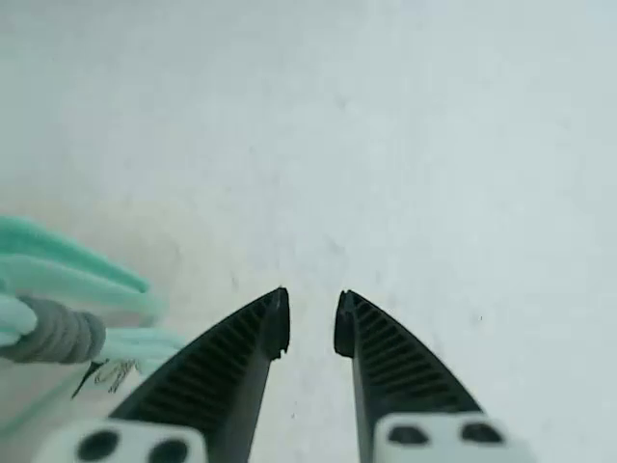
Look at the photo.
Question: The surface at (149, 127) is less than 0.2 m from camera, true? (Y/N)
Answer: N

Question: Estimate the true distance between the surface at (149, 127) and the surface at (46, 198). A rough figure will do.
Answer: About 0.09 m

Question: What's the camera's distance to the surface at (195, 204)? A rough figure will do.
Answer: About 0.31 m

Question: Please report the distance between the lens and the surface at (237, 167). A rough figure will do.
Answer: About 0.33 m

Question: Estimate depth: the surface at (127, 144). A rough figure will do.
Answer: About 0.33 m

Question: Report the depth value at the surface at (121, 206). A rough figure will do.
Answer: About 0.31 m

